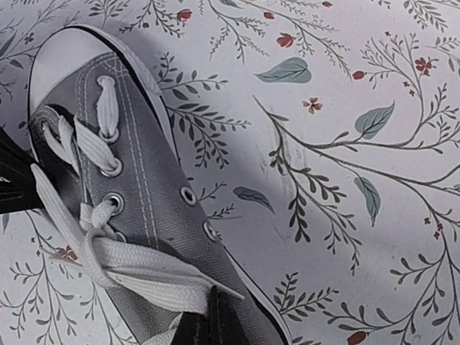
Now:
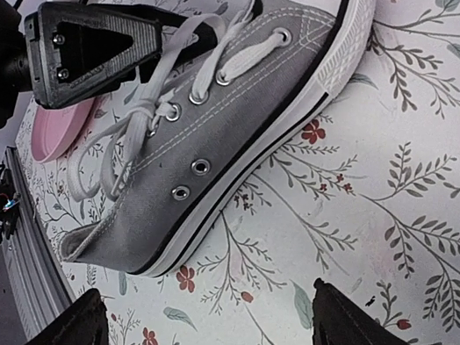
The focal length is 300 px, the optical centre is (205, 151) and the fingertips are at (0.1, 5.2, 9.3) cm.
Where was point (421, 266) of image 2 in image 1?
out of view
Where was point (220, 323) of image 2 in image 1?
out of view
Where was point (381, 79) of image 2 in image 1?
[279, 203]
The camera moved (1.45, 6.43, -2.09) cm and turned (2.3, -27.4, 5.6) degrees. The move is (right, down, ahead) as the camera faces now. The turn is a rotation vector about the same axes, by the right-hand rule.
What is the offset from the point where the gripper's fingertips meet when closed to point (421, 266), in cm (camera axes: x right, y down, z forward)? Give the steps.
In image 1: out of view, so can't triangulate
Estimated depth ≈ 10.2 cm
Right of the camera ≈ 9.6 cm
Down from the camera ≈ 5.1 cm
From the fingertips = (right, down, depth) - fingertips = (9.6, 5.1, 10.2) - (0.1, 5.2, 9.3) = (9.5, -0.1, 0.9) cm
Is that point where the fingertips would close? no
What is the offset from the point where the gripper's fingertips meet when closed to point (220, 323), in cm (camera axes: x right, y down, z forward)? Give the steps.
In image 1: out of view, so can't triangulate
Estimated depth ≈ 15.9 cm
Right of the camera ≈ 0.9 cm
Down from the camera ≈ 10.3 cm
From the fingertips = (right, down, depth) - fingertips = (0.9, 10.3, 15.9) - (0.1, 5.2, 9.3) = (0.8, 5.1, 6.6) cm
Is that point where the fingertips would close? no
